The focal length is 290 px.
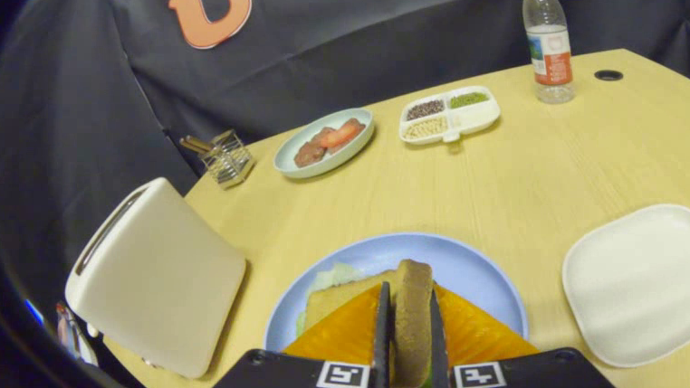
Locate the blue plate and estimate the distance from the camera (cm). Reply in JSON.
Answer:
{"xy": [464, 272], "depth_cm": 20.7}

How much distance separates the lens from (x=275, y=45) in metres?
0.694

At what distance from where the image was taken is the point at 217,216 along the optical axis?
0.519 metres

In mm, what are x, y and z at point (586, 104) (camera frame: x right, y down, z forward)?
(356, -149, 306)

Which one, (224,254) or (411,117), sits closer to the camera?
(224,254)

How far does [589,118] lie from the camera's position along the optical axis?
0.924ft

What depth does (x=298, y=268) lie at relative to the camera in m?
0.318

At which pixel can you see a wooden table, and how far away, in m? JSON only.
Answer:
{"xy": [555, 172], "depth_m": 0.251}

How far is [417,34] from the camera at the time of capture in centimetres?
59.8

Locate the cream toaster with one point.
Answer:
[157,277]

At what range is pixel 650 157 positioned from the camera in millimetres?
182

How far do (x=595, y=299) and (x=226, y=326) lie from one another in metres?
0.357

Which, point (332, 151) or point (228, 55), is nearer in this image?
point (332, 151)

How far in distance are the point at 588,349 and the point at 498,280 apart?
9.5 cm

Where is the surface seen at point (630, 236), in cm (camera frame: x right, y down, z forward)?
(22.1, 5.1, 14.7)

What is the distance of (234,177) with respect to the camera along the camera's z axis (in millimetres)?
595

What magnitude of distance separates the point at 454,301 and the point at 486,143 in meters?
0.300

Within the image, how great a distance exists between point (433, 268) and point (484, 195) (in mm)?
112

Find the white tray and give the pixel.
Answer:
[649, 284]

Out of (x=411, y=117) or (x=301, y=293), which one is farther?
(x=411, y=117)

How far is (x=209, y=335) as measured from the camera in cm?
24.9
